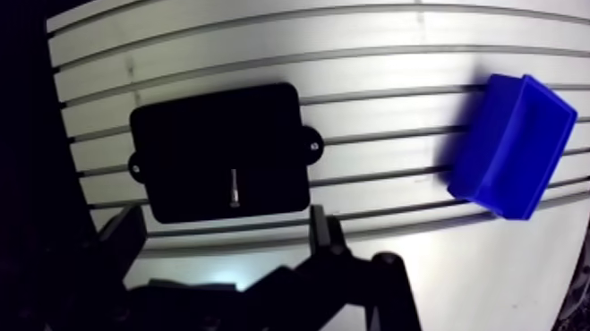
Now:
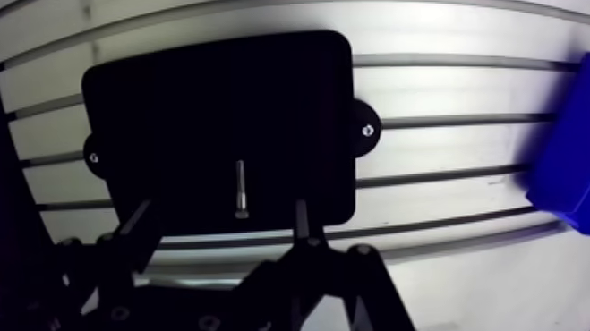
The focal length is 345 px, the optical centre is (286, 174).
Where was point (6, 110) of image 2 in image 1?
[68, 135]
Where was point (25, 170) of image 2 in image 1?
[81, 179]
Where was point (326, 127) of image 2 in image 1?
[287, 145]
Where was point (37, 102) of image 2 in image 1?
[93, 130]
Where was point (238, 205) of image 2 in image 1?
[232, 198]
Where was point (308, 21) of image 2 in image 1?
[272, 77]
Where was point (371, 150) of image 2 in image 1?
[318, 160]
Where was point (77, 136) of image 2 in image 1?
[123, 154]
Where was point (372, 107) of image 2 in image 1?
[317, 131]
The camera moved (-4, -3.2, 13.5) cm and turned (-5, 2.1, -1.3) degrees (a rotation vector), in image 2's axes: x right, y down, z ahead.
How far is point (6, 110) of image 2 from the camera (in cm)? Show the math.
Same point in image 1: (68, 135)
Lens distortion: too large to triangulate
Depth by eye ≈ 24.3 cm
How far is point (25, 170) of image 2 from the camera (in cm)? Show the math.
Same point in image 1: (81, 179)
Lens distortion: too large to triangulate
Depth by eye ≈ 27.1 cm
